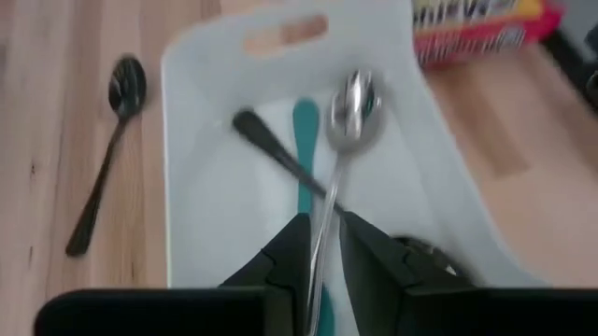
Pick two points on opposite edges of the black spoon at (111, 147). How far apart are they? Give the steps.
Physical span ~ 16.4 cm
Edge pixels: (84, 253), (135, 59)
Span in the image = sqrt((135 - 84)**2 + (253 - 59)**2) = 201 px
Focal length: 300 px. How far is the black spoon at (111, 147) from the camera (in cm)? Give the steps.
Depth = focal length * physical span / span in the image = 300 * 16.4 / 201 = 24.5 cm
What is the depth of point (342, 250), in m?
0.100
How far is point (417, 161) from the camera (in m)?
0.198
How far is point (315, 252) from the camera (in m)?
0.185
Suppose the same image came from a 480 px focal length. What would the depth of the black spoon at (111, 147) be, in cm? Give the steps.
Depth = focal length * physical span / span in the image = 480 * 16.4 / 201 = 39.2 cm
